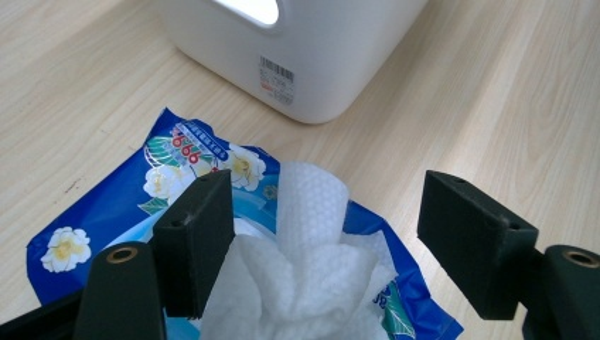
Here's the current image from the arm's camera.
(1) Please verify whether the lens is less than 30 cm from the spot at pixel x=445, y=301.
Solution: yep
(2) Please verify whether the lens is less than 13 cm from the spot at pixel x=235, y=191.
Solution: nope
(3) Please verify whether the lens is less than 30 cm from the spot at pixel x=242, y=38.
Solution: yep
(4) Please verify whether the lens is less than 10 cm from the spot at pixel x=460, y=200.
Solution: yep
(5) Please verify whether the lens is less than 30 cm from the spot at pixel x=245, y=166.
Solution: yep
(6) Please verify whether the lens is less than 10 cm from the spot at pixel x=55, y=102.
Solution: nope
